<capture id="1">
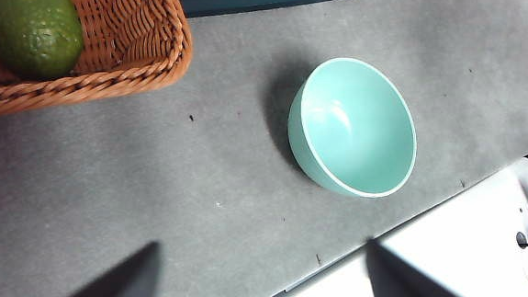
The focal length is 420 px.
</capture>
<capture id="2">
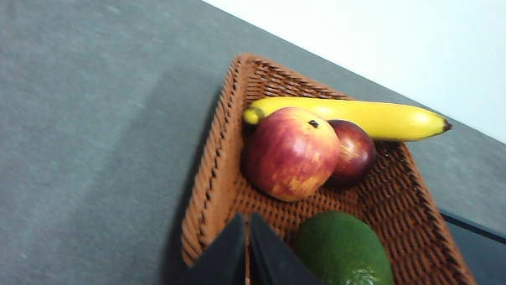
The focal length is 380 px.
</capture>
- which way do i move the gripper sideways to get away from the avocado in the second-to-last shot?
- right
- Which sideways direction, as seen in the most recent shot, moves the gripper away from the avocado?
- left
